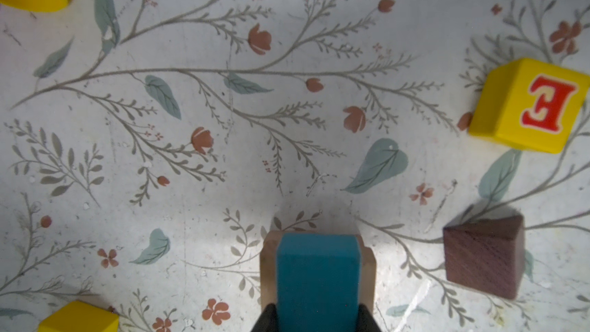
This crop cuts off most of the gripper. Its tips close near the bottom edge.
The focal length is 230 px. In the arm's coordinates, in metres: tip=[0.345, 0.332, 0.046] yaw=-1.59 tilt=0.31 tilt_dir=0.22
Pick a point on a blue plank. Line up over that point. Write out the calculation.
Blue plank: pixel (317, 269)
Where the gripper would land: (314, 317)
Gap right in the image: about 0.002 m
Gap up in the image: about 0.026 m
Image right, in the arm's axes = (cos(yaw), sin(yaw)) = (cos(-1.59), sin(-1.59)) = (-0.019, -1.000)
Image up, in the arm's axes = (-sin(yaw), cos(yaw)) = (1.000, -0.019)
Move = gap right * image right + gap up * image up = 0.002 * (-0.019, -1.000) + 0.026 * (1.000, -0.019) = (0.026, -0.002) m
New position = tip + move = (0.345, 0.332) + (0.026, -0.002) = (0.371, 0.330) m
Length of the move = sqrt(0.026^2 + (-0.002)^2) = 0.026 m
Lined up already (within 0.02 m)? 0.026 >= 0.02, so no
